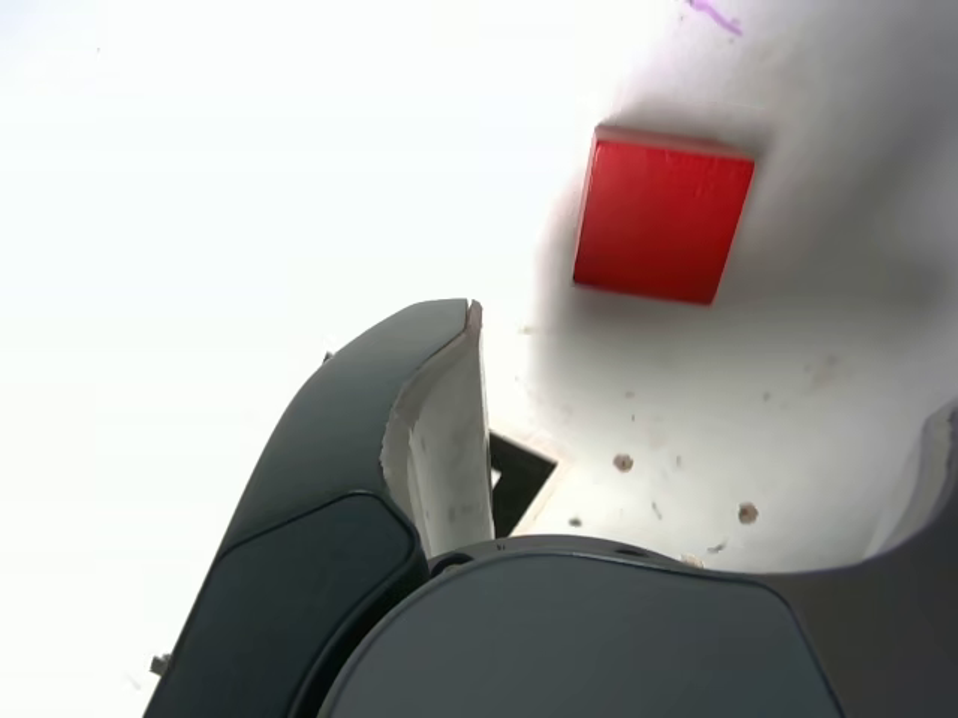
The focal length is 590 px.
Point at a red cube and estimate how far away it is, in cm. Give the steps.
Position in the image: (663, 217)
Endpoints: (581, 201), (735, 229)
Size in the image = sqrt((735 - 581)^2 + (229 - 201)^2) = 157 px
Physical size ≈ 4.2 cm
Distance = focal length * physical size / size in the image = 590 * 4.2 / 157 = 15.8 cm
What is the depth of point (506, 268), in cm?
21.0
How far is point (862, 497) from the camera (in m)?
0.225
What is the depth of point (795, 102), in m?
0.170
